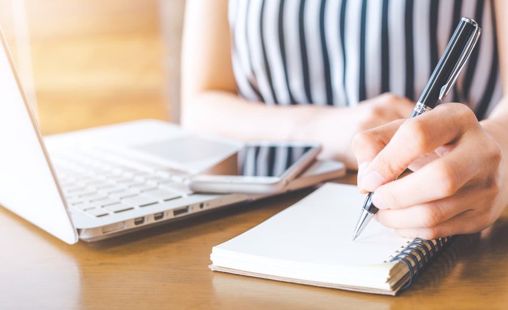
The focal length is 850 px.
Can you tell whether the pen at (435,91) is broader than 3 centimeters? Return JSON.

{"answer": false}

how long is the pen at (435,91) actually, not in the image
I need it in cm. Return JSON.

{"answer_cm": 15.4}

Work out how far the white smartphone at (257,168) is from the camera's viewpoint. I need it in cm. Return JSON.

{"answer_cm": 64.1}

From this vantage point, how far off is the spiral notebook at (328,248)? I need it in cm. Return JSON.

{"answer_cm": 50.1}

